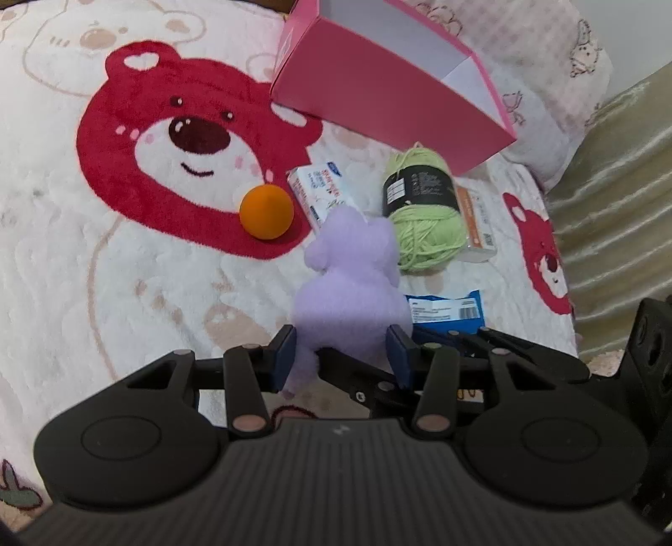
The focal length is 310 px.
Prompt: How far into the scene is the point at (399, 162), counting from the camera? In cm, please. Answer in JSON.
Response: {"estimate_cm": 28.1}

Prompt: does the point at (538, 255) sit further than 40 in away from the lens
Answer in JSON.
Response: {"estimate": false}

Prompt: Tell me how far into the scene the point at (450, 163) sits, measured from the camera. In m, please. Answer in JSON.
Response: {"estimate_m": 0.380}

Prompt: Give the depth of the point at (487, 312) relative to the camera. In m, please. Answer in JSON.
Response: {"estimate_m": 0.332}

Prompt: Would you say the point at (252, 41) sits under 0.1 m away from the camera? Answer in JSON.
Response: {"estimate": false}

